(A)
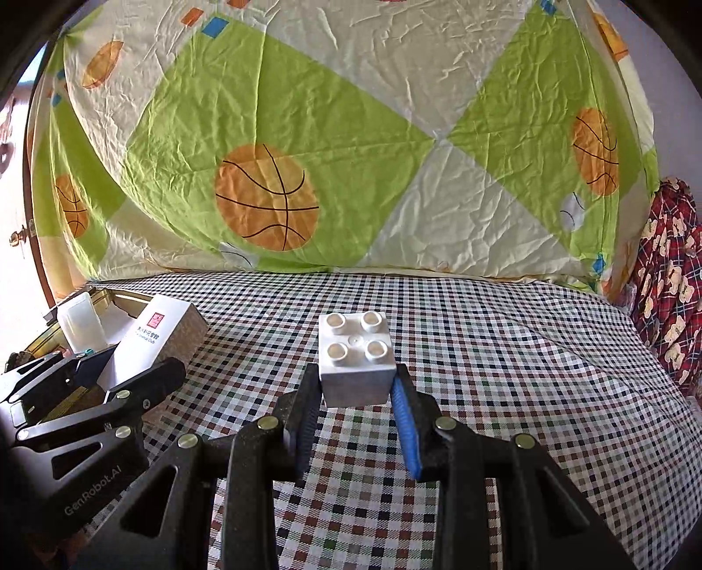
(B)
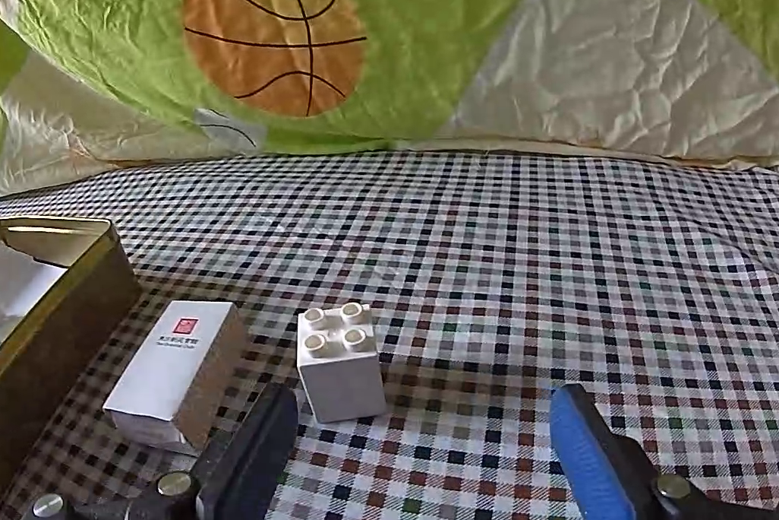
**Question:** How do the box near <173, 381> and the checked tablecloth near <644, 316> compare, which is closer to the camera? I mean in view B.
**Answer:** The box.

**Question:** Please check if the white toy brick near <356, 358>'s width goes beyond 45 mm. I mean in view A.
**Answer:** No.

